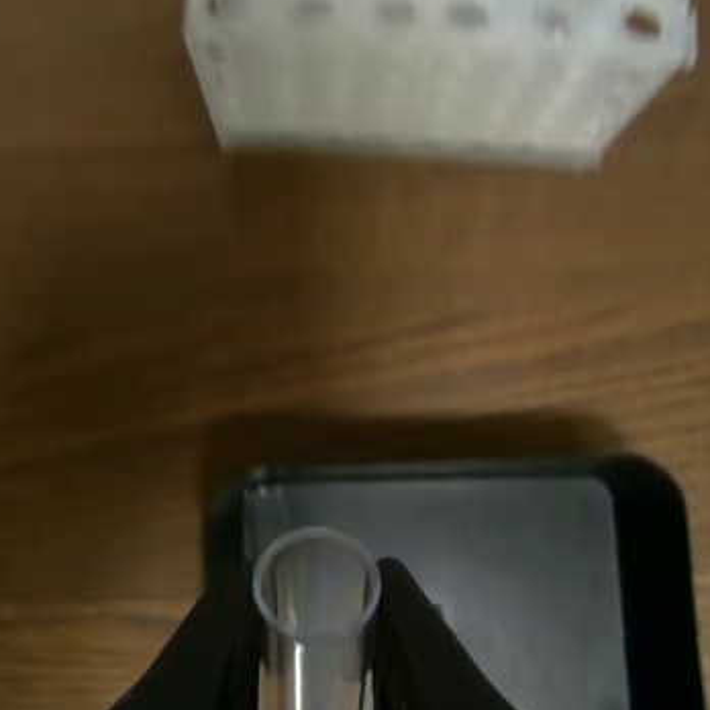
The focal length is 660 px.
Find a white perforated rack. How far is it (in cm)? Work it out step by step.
Position in the image: (482, 72)
Edge pixels: (198, 75), (672, 75)
Span in pixels = 672 - 198 = 474 px
Actual span: about 18.3 cm
Depth = focal length * actual span / span in pixels = 660 * 18.3 / 474 = 25.5 cm
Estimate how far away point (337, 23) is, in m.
0.237
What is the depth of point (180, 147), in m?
0.325
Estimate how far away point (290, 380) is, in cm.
30.4
